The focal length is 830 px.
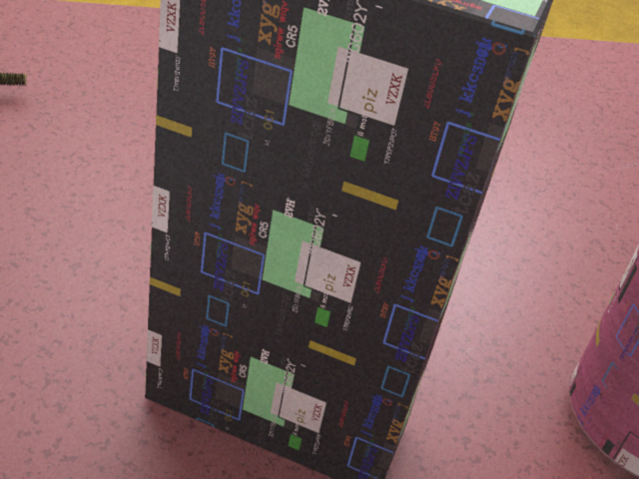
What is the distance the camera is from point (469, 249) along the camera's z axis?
0.429 meters

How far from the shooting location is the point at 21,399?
1.026 feet

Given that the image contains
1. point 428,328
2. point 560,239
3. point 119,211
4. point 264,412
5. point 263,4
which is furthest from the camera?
point 560,239

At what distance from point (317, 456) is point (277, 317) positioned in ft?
0.207

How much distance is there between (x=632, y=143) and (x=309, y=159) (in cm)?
37.9

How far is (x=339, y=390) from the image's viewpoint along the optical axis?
279 mm

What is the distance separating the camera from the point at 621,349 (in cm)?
31.3

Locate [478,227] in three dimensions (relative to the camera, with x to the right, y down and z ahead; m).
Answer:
(0.085, -0.007, 0.446)

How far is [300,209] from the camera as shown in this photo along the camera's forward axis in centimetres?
24.3

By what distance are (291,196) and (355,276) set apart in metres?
0.031

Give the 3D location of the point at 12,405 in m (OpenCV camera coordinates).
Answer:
(-0.114, 0.062, 0.310)

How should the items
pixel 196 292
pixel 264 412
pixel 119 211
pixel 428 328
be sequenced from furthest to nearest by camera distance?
1. pixel 119 211
2. pixel 264 412
3. pixel 196 292
4. pixel 428 328

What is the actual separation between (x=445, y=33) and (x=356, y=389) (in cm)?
12.7

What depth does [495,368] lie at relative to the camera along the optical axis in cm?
36.5

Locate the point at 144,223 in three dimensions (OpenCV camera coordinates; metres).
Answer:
(-0.085, -0.008, 0.405)

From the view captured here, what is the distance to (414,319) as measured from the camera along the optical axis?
0.250 m

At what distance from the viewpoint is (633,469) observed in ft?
1.063

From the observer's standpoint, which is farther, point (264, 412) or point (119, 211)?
point (119, 211)

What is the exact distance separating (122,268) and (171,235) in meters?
0.118

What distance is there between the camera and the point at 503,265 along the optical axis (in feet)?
1.386

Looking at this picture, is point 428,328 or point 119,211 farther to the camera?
point 119,211

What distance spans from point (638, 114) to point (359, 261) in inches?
16.01

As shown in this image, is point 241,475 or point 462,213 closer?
point 462,213
